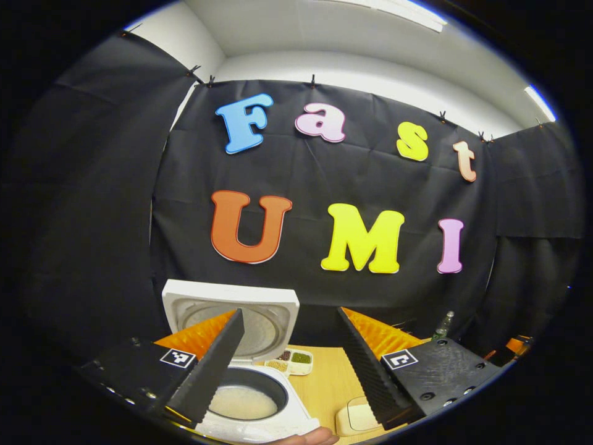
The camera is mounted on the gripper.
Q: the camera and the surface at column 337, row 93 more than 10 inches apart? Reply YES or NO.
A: YES
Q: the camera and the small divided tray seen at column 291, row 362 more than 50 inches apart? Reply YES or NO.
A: NO
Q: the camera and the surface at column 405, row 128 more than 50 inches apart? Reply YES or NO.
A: NO
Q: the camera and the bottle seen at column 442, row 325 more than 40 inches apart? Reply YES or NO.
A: NO
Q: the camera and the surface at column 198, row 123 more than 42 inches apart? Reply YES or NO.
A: NO
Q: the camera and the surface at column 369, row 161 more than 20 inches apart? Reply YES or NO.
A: YES
